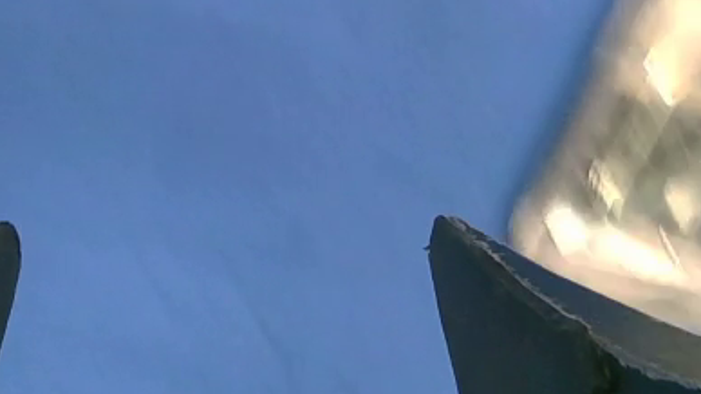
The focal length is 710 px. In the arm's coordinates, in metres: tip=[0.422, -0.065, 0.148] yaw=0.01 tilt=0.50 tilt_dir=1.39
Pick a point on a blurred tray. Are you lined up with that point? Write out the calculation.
Blurred tray: at (696, 141)
Spot straight below the gripper: (205, 59)
Offset right in the image ≈ 0.212 m
Offset up in the image ≈ -0.043 m
Image right, in the arm's axes = (cos(yaw), sin(yaw)) = (cos(0.01), sin(0.01)) = (1.000, 0.010)
Image up, in the arm's axes = (-sin(yaw), cos(yaw)) = (-0.010, 1.000)
Move = offset right × image right + offset up × image up = 0.212 × (1.000, 0.010) + (-0.043) × (-0.010, 1.000) = (0.212, -0.041) m
Target = tip + move = (0.422, -0.065) + (0.212, -0.041) = (0.634, -0.106) m
Length of the move = √(0.212² + (-0.041)²) = 0.216 m
Lined up (within 0.02 m)? 0.216 ≥ 0.02, so no
